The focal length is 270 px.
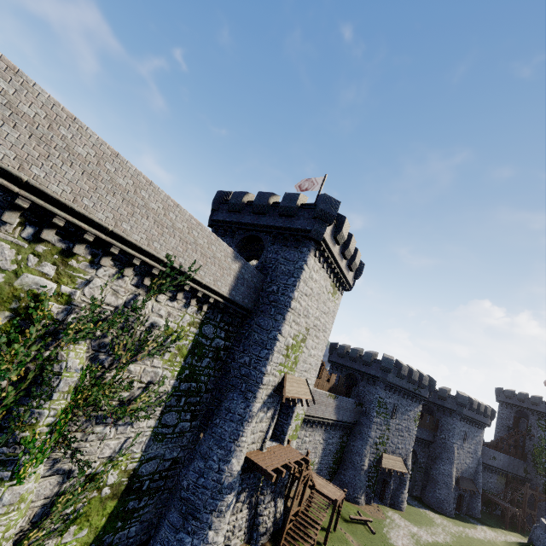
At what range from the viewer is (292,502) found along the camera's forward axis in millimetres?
19312

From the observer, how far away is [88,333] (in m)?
10.5

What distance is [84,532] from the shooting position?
1191 cm

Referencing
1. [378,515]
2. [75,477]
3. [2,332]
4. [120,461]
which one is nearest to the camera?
[2,332]

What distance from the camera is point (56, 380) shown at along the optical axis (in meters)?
9.45

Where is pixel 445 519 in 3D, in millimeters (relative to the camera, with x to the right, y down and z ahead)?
(23928, 34208, 37812)

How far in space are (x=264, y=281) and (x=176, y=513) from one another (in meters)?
13.8

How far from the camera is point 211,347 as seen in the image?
1653cm

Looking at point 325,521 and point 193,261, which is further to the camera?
point 325,521

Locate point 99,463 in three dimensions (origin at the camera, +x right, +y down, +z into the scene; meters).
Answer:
(-7.56, 8.30, 11.89)

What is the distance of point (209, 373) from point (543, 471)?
239 ft

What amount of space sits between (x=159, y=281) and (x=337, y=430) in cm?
3058

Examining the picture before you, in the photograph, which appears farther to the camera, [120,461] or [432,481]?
[432,481]

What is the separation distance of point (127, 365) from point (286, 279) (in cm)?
1043

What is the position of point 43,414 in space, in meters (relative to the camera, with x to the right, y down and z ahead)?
(-7.74, 4.77, 9.22)

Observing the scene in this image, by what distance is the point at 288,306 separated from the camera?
1770 centimetres

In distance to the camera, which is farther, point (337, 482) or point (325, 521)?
point (337, 482)

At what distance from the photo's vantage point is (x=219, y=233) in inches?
915

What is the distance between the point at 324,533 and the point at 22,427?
25.2 metres

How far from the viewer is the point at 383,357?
35.5 metres

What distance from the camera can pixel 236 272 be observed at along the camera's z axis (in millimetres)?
16453

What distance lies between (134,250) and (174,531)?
14.6 meters

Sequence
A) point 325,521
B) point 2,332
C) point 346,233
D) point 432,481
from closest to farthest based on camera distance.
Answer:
point 2,332, point 346,233, point 325,521, point 432,481
